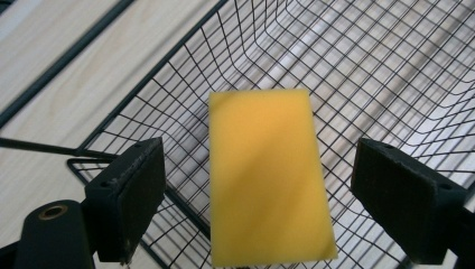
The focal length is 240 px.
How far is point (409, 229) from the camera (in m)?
0.070
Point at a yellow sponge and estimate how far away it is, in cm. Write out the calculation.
Location: (271, 223)
Edges: (210, 179), (321, 174)
Size in pixels = sqrt((321 - 210)**2 + (179 - 174)**2) = 111 px
Physical size ~ 6.6 cm
Depth = focal length * physical size / size in pixels = 240 * 6.6 / 111 = 14.3 cm
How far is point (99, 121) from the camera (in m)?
0.207
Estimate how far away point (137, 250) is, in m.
0.188
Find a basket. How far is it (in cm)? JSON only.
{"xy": [378, 55], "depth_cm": 19.4}
